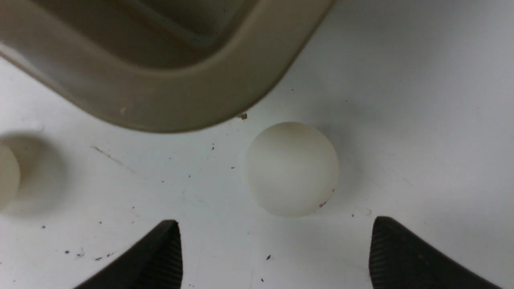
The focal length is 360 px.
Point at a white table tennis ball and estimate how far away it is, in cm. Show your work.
Pixel: (291, 161)
Edges: (292, 122), (292, 216)
Size in pixels = 216 - 122 = 94 px
Physical size ≈ 4.5 cm
Distance = focal length × physical size / size in pixels = 360 × 4.5 / 94 = 17.2 cm
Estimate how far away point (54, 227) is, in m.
0.17
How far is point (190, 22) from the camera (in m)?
0.17
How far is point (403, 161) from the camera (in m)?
0.18
